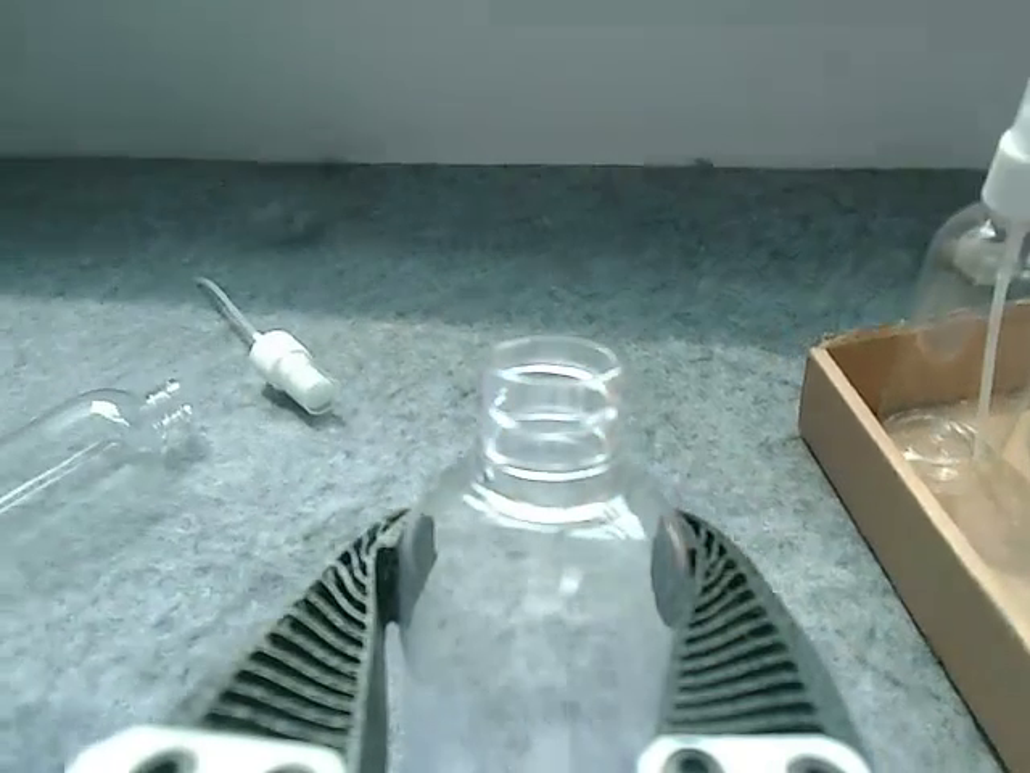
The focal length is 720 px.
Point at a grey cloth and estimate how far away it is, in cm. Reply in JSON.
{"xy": [710, 272], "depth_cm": 37.4}
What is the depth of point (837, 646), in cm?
22.5
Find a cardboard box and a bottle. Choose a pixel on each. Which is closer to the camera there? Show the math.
Cardboard box: pixel (953, 551), depth ≈ 19.9 cm
Bottle: pixel (544, 596), depth ≈ 10.0 cm
Compare the depths: 10.0 < 19.9
Answer: bottle
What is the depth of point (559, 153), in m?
0.471
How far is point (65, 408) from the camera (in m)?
0.344
